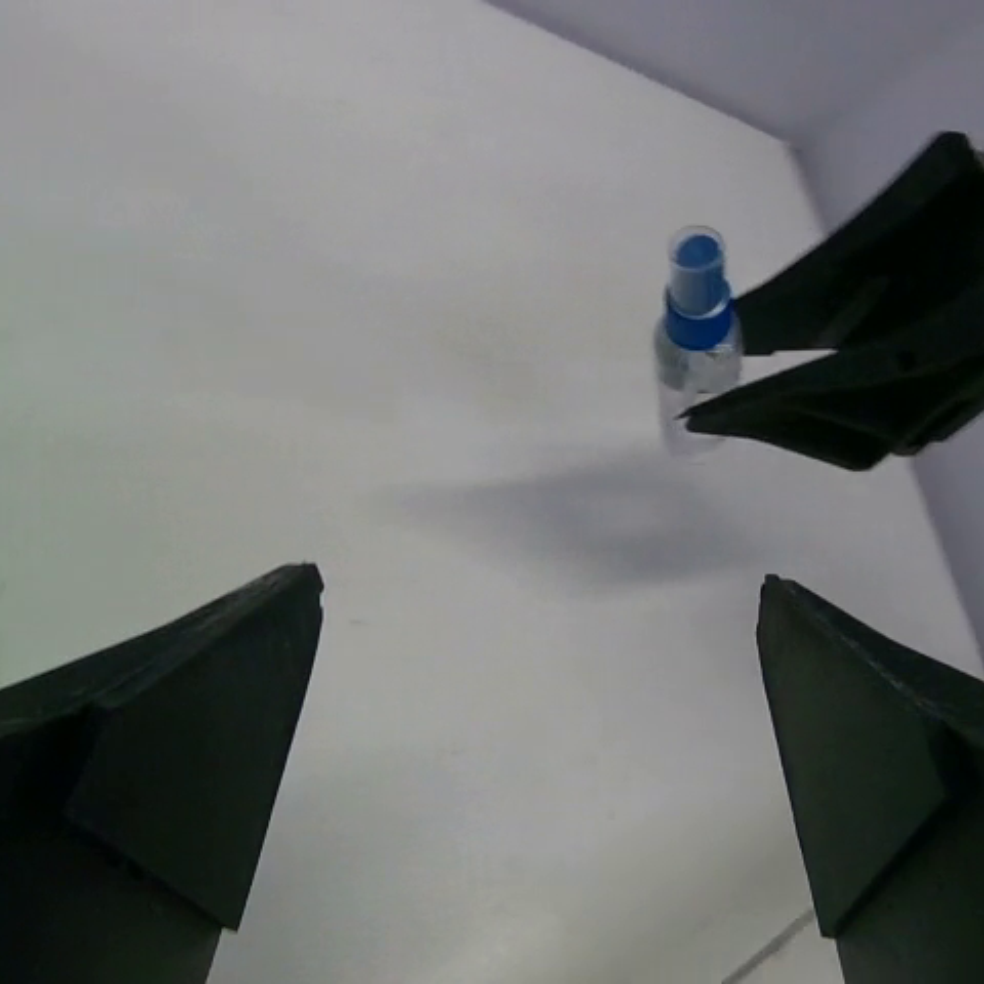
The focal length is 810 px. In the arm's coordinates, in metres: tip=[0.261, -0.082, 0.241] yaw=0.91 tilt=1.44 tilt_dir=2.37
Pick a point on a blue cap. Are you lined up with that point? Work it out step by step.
Blue cap: at (700, 312)
Spot straight below the gripper: (163, 768)
Offset right in the picture: about 0.074 m
Offset up in the picture: about 0.120 m
Picture right, in the arm's axes = (cos(yaw), sin(yaw)) = (cos(0.91), sin(0.91)) = (0.614, 0.790)
Picture up, in the arm's axes = (-sin(yaw), cos(yaw)) = (-0.790, 0.614)
Move = offset right * picture right + offset up * picture up = 0.074 * (0.614, 0.790) + 0.120 * (-0.790, 0.614) = (-0.049, 0.132) m
Target = tip + move = (0.261, -0.082) + (-0.049, 0.132) = (0.212, 0.050) m
Length of the move = sqrt((-0.049)^2 + 0.132^2) = 0.141 m
Lined up (within 0.02 m)? 0.141 >= 0.02, so no
